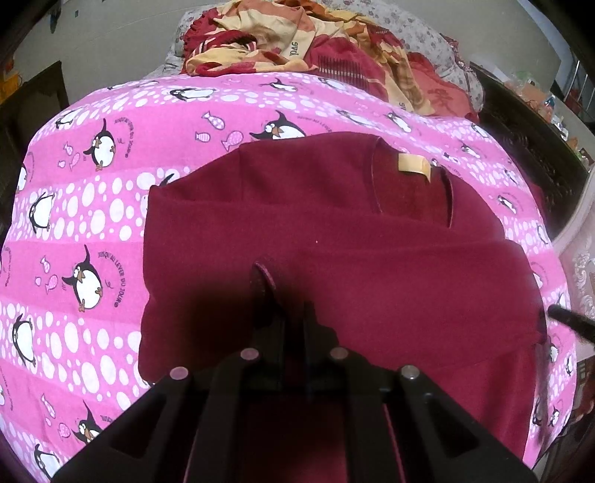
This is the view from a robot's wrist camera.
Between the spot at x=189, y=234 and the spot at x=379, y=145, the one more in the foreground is the spot at x=189, y=234.
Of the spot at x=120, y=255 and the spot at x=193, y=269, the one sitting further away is the spot at x=120, y=255.
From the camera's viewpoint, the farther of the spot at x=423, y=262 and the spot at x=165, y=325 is the spot at x=423, y=262.
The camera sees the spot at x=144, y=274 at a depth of 13.0 cm.
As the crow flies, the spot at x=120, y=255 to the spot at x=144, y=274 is 5.2 cm.
